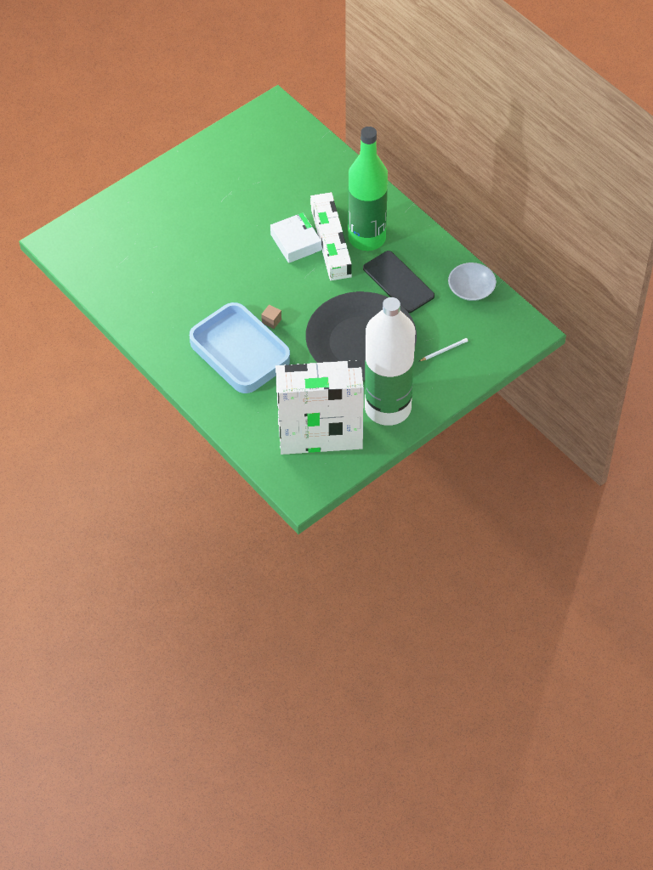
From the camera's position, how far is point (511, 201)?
12.763ft

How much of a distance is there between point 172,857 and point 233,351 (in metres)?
1.048

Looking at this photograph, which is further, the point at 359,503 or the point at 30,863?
the point at 359,503

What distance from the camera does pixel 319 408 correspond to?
3339 mm

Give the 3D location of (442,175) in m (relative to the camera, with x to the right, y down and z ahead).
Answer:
(0.253, -0.566, 4.059)

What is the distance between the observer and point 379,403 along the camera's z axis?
3.437 meters

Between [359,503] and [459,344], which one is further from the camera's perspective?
[359,503]

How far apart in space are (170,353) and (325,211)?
1.440 ft

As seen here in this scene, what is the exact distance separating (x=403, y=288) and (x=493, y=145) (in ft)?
1.296

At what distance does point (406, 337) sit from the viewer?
10.814 feet

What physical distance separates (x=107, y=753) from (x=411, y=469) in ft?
3.166

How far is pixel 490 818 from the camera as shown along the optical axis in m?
3.828

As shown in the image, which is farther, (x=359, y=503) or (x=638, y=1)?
(x=638, y=1)

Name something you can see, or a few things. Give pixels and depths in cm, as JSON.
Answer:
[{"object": "bottle", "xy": [389, 364], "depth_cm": 333.0}]

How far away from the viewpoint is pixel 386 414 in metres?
3.459

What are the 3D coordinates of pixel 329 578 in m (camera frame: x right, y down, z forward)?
(0.007, 0.319, 4.149)

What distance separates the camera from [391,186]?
3.822 metres

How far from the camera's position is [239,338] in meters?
3.602
